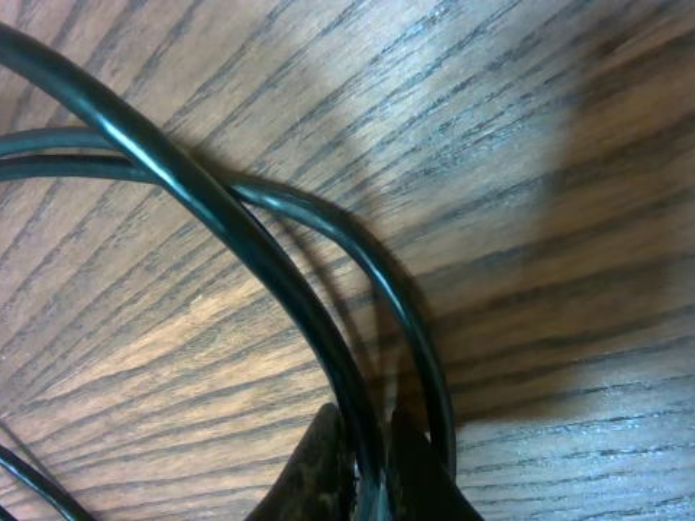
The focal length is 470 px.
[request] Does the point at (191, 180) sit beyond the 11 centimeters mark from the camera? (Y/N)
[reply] N
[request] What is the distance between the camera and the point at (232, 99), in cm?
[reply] Around 8.9 centimeters
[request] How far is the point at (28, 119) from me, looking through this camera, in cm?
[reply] Around 11.2 centimeters
